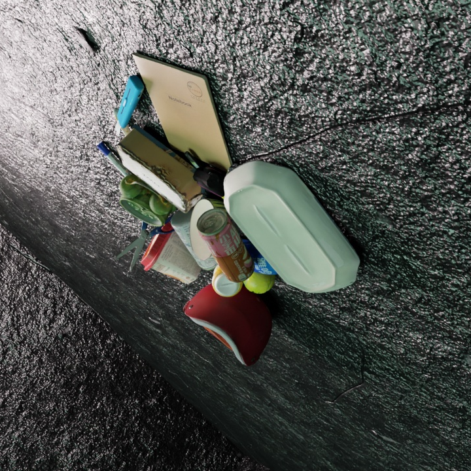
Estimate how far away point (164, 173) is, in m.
1.062
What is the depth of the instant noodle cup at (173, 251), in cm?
137.3
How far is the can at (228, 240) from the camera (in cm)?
103.0
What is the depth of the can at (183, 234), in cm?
126.7
